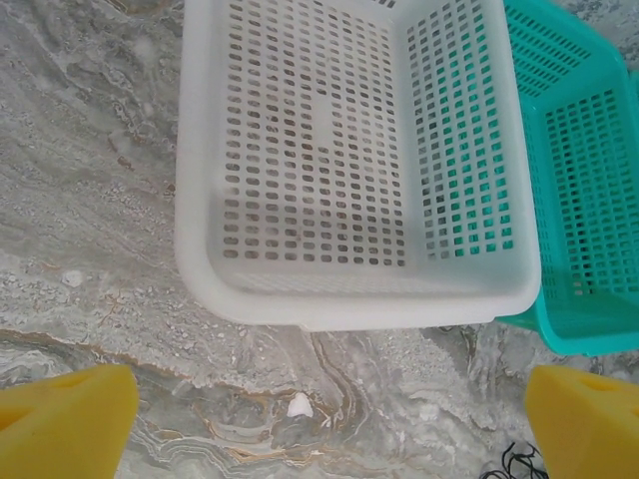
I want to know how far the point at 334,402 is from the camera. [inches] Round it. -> Maybe 12 in.
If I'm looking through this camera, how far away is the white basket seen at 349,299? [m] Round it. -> 0.21 m, roughly.
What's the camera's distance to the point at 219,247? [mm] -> Close to 280 mm.
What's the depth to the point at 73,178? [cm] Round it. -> Close to 25 cm.
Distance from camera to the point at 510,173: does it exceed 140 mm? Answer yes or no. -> yes
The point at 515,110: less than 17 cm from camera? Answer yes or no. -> no
